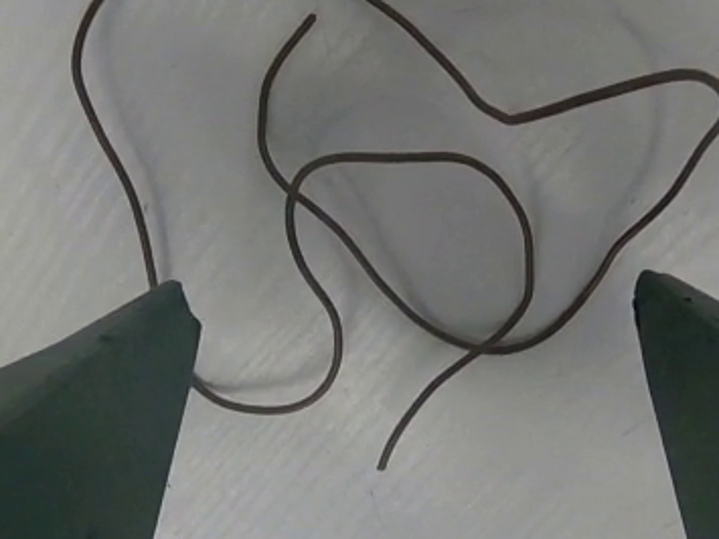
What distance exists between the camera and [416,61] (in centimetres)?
16.1

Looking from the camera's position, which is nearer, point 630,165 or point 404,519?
point 630,165

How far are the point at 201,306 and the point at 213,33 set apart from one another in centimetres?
6.0

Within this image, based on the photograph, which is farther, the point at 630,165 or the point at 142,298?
the point at 630,165

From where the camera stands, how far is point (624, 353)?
177 millimetres

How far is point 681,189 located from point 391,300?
2.67 inches

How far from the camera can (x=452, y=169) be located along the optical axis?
0.17 metres

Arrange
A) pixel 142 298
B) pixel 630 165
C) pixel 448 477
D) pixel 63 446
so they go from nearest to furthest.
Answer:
1. pixel 63 446
2. pixel 142 298
3. pixel 630 165
4. pixel 448 477

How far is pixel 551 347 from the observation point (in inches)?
7.03

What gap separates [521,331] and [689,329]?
6.0cm

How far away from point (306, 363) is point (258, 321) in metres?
0.01

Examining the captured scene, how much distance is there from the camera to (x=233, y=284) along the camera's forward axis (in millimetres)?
180

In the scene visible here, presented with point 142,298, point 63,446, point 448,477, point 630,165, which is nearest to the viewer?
point 63,446

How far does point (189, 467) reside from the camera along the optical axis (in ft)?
0.64

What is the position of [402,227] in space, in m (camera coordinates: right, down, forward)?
(0.009, -0.009, 0.173)

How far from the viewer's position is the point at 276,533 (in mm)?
199

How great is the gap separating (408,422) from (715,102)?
99 millimetres

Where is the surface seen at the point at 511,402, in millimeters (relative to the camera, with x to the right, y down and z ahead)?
(35, 30, 183)

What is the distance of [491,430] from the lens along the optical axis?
18.6 cm

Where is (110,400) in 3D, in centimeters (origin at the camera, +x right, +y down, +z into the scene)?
(-3.4, 1.8, 11.4)

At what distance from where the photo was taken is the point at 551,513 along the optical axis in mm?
191

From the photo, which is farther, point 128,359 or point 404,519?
point 404,519
